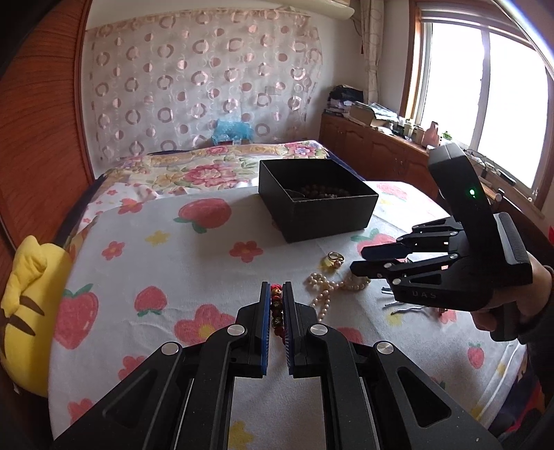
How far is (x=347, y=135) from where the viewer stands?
1.781 m

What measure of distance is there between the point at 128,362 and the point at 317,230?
0.805 ft

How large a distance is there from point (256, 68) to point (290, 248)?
2.040 m

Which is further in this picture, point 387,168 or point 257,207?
point 387,168

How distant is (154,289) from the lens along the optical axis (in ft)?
0.602

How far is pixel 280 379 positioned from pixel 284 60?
7.423 feet

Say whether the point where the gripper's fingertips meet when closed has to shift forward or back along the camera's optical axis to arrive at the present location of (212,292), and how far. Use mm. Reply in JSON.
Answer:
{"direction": "forward", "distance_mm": 60}

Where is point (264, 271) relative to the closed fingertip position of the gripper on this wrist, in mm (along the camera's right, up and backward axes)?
(-12, -2, -86)

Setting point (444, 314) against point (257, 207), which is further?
point (257, 207)

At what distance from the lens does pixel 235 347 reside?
0.071 metres

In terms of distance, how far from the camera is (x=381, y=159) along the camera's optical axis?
147.9 centimetres

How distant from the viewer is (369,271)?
0.195m

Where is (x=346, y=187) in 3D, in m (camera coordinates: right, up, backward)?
(0.107, 0.074, -0.311)

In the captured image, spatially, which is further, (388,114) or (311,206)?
(388,114)

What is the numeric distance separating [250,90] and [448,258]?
2.119 m

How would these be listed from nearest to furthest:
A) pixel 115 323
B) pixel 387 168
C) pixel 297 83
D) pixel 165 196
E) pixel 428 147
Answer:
pixel 115 323 < pixel 165 196 < pixel 428 147 < pixel 387 168 < pixel 297 83

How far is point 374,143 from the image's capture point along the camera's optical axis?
1503 mm

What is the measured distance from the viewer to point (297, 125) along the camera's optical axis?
6.604ft

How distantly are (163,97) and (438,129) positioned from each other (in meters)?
2.297

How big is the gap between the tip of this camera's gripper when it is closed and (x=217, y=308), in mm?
78

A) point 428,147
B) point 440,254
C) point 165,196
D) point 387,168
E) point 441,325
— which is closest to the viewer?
point 441,325

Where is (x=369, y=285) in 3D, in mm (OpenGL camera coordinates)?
(101, -54, -211)

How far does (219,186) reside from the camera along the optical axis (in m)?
0.924

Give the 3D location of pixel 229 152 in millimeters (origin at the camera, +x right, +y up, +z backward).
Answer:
(-300, 524, -1255)

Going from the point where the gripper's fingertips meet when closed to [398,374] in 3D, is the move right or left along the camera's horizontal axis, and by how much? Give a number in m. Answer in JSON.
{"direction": "right", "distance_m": 0.041}

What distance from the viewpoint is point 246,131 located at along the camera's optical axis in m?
1.852

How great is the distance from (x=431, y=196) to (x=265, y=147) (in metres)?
1.171
